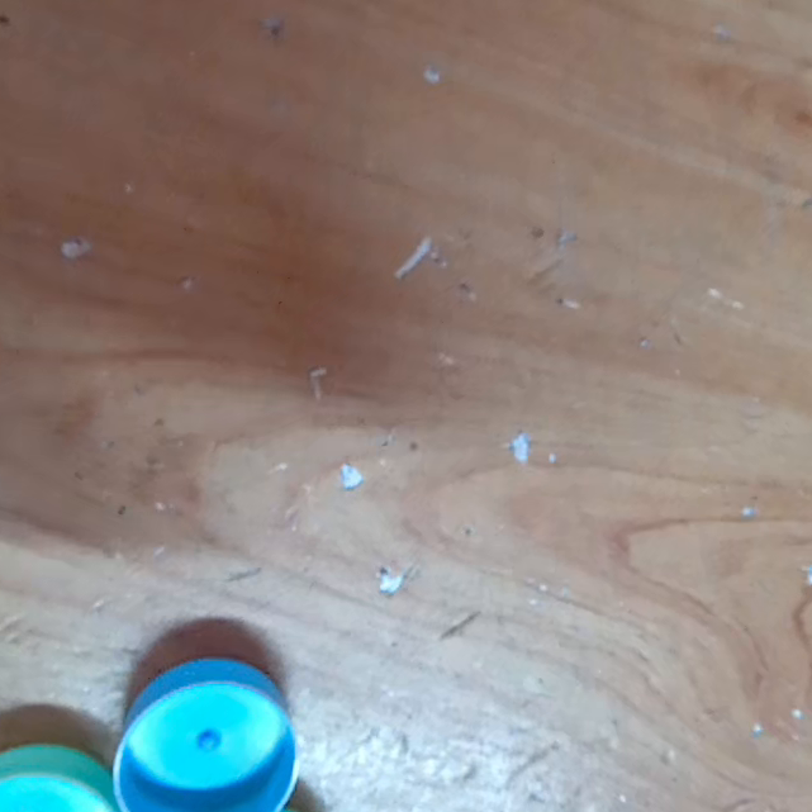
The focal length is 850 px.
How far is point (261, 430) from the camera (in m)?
0.123
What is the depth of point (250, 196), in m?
0.114
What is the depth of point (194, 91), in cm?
10.9
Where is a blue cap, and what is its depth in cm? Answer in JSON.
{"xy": [204, 754], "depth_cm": 13.1}
